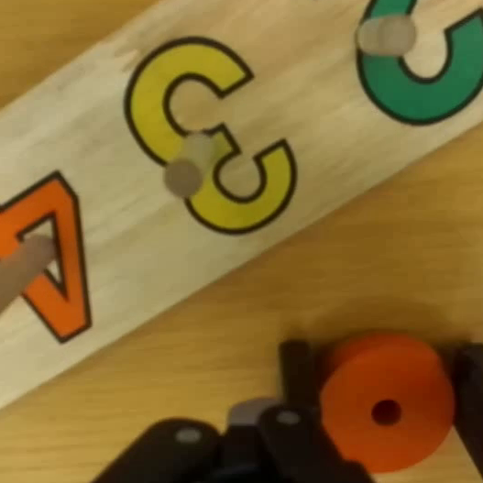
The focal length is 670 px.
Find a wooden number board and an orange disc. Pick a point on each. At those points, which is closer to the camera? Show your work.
Wooden number board: pixel (235, 64), depth ≈ 13.2 cm
Orange disc: pixel (389, 399), depth ≈ 15.9 cm
Compare the depths: 13.2 < 15.9
Closer to the camera: wooden number board
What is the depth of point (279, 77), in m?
0.13
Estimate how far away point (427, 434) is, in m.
0.16
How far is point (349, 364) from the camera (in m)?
0.15
